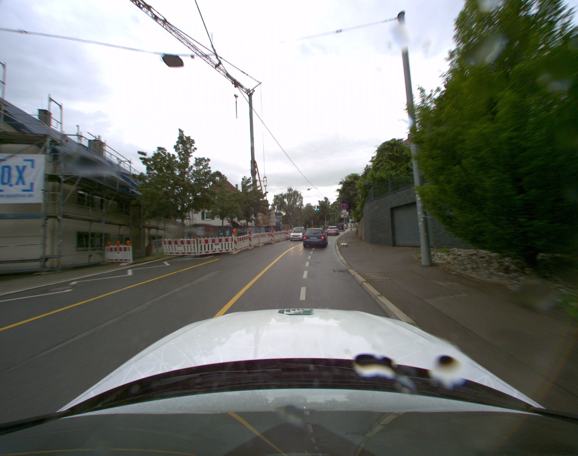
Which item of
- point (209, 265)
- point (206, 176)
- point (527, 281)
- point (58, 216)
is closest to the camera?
point (527, 281)

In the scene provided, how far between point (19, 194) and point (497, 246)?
18721 mm

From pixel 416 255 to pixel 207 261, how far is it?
920 cm

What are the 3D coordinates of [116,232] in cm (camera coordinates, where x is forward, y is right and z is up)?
(1772, -1445, -44)

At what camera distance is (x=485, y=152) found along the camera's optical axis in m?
4.17

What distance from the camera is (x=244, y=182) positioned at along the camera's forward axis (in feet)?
89.7

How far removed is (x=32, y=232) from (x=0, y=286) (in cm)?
557

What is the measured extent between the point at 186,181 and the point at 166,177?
6.82 ft

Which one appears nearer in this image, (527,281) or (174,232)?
(527,281)

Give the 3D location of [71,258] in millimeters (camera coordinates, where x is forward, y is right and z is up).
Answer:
(13097, -13443, -1927)

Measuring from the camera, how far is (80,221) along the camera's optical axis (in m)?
13.9

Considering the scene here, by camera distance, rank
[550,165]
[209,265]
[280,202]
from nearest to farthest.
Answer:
[550,165] < [209,265] < [280,202]

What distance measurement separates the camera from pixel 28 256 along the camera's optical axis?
11546 millimetres

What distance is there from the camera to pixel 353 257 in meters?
9.62

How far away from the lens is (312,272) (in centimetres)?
726

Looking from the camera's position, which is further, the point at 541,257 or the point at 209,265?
the point at 209,265

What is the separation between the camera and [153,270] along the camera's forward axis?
8365mm

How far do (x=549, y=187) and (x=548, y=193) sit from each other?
0.15 meters

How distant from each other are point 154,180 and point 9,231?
7435 millimetres

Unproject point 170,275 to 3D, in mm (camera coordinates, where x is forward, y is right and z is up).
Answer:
(7379, -4176, -1643)

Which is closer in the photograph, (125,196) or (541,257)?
(541,257)

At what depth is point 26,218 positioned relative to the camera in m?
10.8

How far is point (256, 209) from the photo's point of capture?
26056mm
